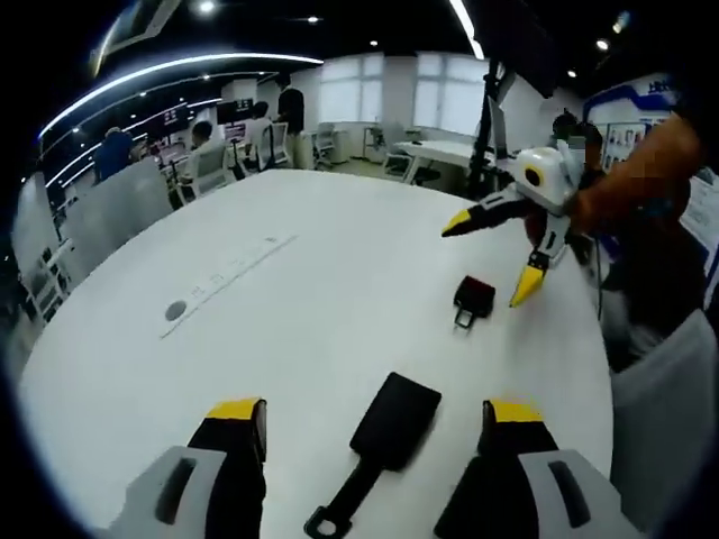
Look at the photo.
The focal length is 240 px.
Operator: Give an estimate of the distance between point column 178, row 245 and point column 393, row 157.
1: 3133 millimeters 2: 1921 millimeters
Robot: 2: 1921 millimeters
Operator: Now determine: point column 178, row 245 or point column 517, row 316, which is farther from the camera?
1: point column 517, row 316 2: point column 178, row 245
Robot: 2: point column 178, row 245
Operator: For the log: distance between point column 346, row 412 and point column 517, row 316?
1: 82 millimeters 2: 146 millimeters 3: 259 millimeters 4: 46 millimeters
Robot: 3: 259 millimeters
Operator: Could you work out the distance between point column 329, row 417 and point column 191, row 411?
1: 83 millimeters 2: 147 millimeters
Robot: 2: 147 millimeters
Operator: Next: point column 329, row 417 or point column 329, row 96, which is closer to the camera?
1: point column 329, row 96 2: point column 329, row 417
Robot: 2: point column 329, row 417
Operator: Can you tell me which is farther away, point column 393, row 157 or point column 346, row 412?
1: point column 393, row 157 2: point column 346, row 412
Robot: 1: point column 393, row 157
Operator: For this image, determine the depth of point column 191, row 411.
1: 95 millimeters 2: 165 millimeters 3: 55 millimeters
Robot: 2: 165 millimeters
